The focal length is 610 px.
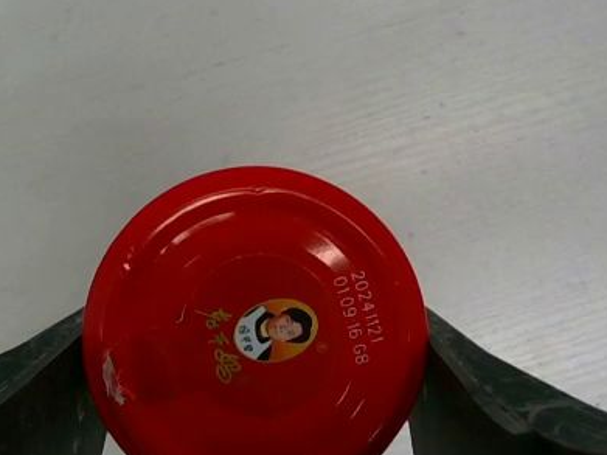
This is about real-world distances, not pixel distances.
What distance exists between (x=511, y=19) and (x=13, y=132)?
229mm

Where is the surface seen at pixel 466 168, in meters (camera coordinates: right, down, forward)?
(0.071, -0.026, 0.270)

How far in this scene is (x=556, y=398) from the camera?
0.09 m

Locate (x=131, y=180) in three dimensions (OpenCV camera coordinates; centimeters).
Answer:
(-7.8, -2.1, 27.5)

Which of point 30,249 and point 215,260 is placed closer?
point 215,260

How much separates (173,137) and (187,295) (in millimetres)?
178

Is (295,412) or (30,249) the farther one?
(30,249)

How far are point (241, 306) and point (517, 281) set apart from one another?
192 mm

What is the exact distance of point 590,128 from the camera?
26.9cm

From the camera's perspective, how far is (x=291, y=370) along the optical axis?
110mm

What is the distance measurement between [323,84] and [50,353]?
0.638 ft

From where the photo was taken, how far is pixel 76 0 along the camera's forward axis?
0.906 ft

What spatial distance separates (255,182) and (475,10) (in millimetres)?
197

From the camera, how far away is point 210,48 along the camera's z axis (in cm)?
27.4

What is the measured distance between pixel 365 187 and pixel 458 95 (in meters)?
0.06

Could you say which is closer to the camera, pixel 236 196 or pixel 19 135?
pixel 236 196

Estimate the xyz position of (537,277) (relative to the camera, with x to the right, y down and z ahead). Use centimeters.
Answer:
(10.2, 2.2, 26.9)

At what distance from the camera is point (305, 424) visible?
0.11 m

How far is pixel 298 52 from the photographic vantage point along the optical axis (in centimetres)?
27.3

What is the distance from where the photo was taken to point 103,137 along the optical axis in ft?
0.91

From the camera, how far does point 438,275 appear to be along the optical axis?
0.27 meters
